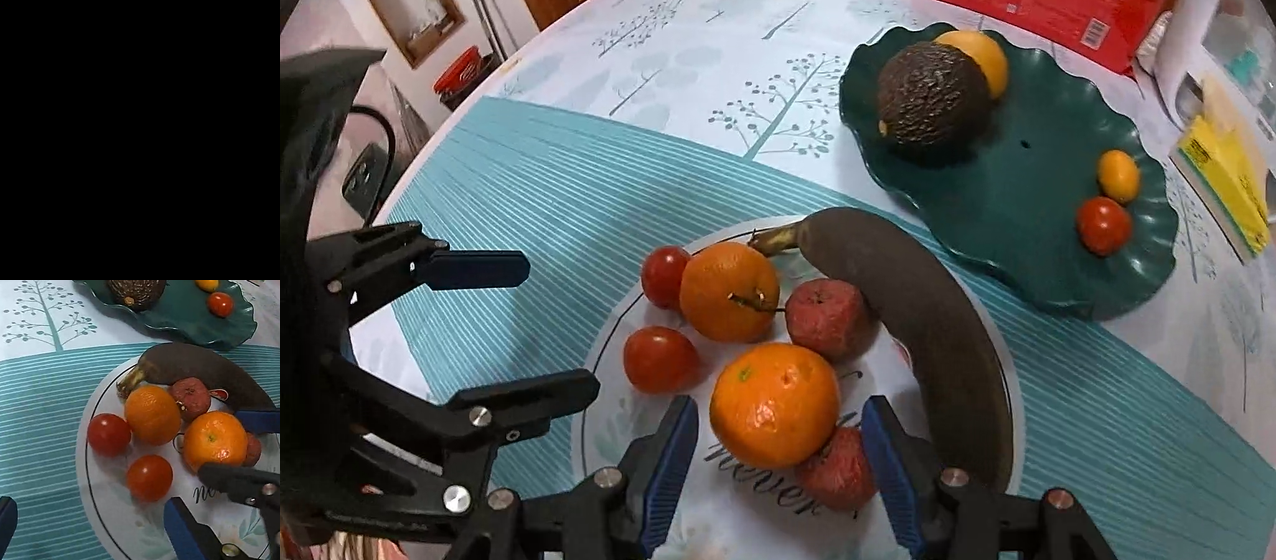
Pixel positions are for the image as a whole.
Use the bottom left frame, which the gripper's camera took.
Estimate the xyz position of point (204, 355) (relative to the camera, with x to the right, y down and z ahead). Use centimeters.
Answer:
(5.5, -5.2, 18.8)

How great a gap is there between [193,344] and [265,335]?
17.2 centimetres

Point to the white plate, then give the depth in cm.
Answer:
(152, 549), 14.0 cm

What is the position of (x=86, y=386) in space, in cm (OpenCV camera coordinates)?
(-3.9, -2.5, 17.7)

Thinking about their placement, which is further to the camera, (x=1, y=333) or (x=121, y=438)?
(x=1, y=333)

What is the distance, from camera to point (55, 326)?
0.195 m

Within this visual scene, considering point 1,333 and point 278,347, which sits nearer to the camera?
point 1,333

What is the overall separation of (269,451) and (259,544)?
0.087m

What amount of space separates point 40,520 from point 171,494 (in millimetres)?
89

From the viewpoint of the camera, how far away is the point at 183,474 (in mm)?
170

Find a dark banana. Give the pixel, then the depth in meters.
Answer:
(203, 369), 0.185 meters

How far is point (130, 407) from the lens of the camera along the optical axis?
14.7cm

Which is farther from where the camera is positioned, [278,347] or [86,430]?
[278,347]

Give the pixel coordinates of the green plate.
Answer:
[238,326]

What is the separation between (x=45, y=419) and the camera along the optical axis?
0.156 meters

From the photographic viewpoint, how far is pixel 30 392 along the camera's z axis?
0.527ft

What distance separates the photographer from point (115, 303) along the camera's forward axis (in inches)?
8.03

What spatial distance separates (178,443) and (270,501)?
0.090m

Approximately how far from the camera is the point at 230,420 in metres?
0.155

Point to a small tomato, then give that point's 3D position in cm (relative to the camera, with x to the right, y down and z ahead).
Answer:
[149,477], at (0.6, 3.3, 13.7)

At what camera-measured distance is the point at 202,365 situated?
0.606 feet
